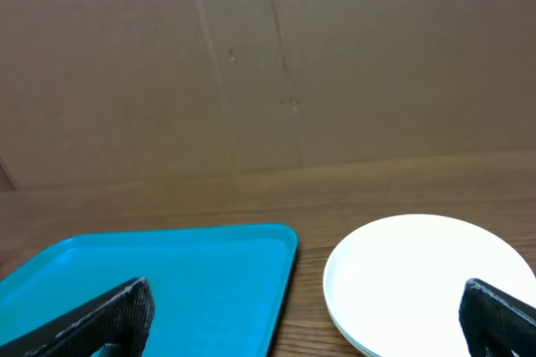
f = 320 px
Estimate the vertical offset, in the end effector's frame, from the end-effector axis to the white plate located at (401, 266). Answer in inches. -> 6.3 in down
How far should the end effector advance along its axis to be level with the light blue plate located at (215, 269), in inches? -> about 9.8 in
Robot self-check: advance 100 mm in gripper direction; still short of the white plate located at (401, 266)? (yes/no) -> yes
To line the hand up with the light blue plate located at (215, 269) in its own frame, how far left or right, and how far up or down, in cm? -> 11.4 cm to the left and 20.4 cm down
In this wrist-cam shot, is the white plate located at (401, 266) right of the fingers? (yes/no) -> yes
